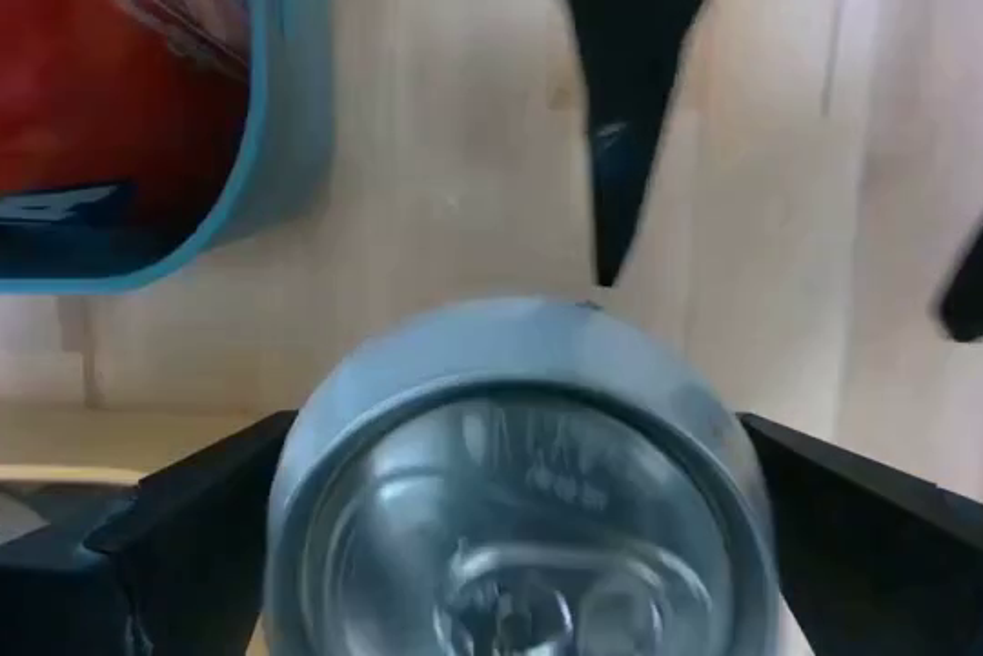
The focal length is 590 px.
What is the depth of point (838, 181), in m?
0.174
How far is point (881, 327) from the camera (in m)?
0.179
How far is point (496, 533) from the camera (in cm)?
7.6
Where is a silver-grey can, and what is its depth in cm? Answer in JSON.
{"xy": [517, 500], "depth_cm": 7.5}
